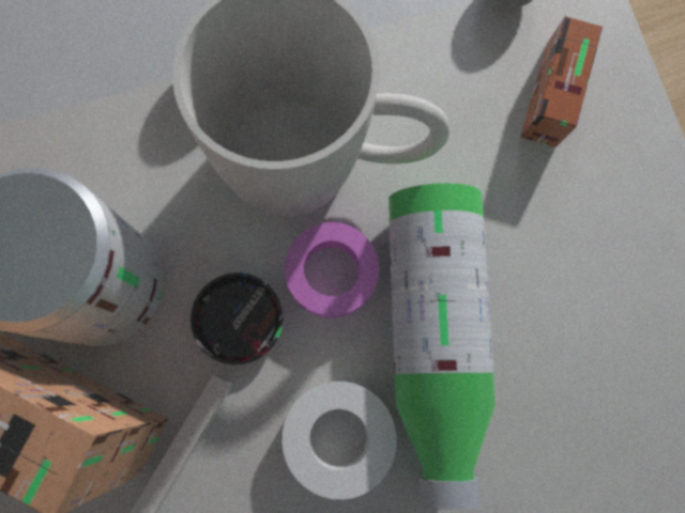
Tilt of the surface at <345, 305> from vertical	89 deg
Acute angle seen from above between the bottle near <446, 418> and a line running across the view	89 deg
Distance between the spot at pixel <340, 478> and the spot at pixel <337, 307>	91 millimeters
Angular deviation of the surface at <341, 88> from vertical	5 deg
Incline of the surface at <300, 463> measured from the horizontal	0 deg
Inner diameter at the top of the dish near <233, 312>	49 millimeters
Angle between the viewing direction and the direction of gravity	11 deg
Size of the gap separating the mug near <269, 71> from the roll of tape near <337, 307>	10 millimeters
